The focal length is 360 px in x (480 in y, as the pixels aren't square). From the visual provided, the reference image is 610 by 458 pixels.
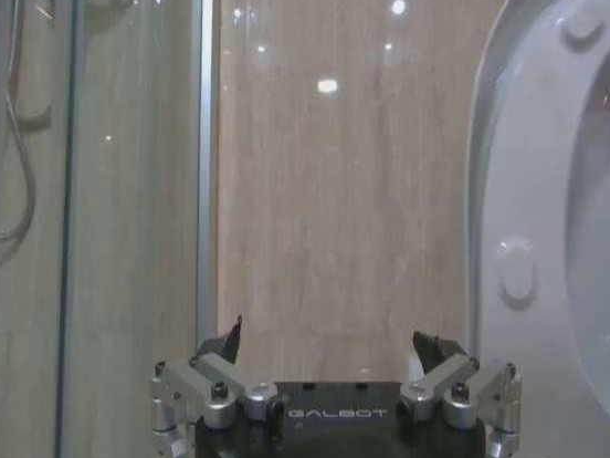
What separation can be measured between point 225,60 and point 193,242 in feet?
1.020

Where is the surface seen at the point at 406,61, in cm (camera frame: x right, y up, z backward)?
(21.8, 27.1, -77.2)

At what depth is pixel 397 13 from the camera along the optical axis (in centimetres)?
78.2

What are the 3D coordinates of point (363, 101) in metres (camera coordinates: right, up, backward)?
(0.124, 0.205, -0.773)

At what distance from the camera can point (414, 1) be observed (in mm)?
781

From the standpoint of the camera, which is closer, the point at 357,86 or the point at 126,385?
the point at 126,385

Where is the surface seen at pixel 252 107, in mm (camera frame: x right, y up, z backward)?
(-115, 198, -792)

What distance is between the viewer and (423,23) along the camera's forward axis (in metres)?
0.775

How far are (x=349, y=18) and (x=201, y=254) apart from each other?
0.498m

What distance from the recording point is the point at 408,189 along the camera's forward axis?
0.749m

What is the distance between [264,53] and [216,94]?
0.420 feet

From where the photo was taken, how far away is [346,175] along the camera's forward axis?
2.500 ft

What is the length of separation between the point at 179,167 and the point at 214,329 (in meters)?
0.256

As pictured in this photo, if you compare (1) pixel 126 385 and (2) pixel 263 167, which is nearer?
(1) pixel 126 385

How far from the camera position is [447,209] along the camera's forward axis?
2.425ft

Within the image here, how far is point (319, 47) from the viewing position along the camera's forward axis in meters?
0.791

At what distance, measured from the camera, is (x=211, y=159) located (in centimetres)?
75.8

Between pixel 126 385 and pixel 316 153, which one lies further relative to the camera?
pixel 316 153

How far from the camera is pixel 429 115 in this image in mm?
758

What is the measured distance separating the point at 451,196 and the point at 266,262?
39.9 cm

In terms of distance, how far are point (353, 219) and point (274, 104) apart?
10.00 inches
